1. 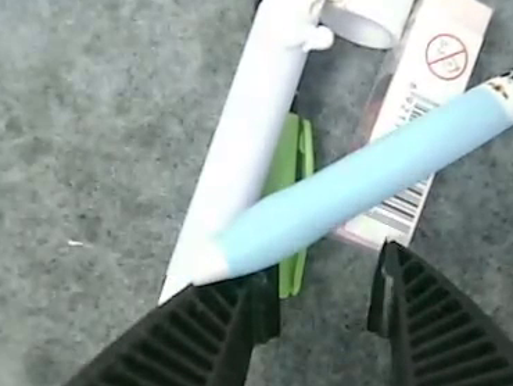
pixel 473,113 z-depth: 11.6 cm.
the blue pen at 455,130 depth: 11.5 cm.
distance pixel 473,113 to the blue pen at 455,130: 0.5 cm.
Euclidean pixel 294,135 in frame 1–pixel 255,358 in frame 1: 4.8 cm.
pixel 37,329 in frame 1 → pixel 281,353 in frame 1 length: 4.9 cm.
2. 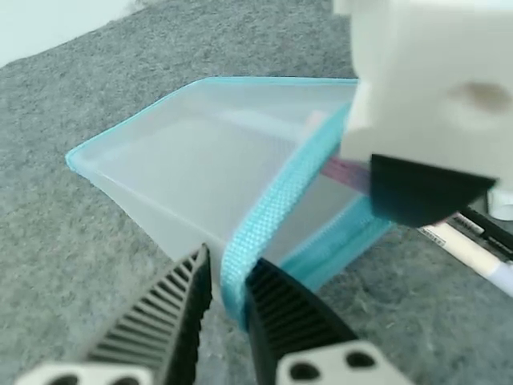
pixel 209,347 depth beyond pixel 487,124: 12.6 cm.
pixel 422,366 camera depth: 16.7 cm.
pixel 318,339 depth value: 8.3 cm.
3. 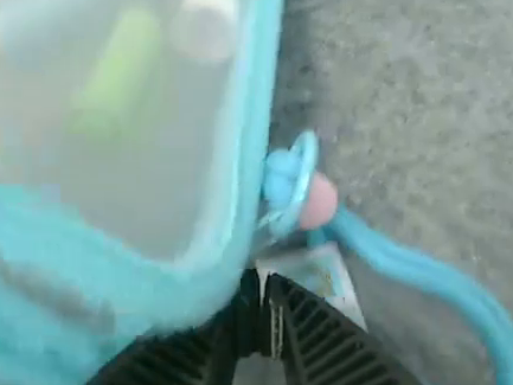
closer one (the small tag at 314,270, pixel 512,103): The small tag at 314,270.
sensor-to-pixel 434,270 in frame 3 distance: 15.6 cm.
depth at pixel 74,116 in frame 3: 15.4 cm.
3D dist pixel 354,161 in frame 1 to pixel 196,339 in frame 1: 4.2 cm.
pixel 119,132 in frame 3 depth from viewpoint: 15.5 cm.
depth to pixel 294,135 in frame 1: 13.0 cm.
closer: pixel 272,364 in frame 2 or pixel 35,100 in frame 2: Pixel 272,364 in frame 2.
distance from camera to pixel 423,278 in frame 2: 18.2 cm.
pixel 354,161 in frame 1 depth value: 11.5 cm.
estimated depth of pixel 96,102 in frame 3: 15.9 cm.
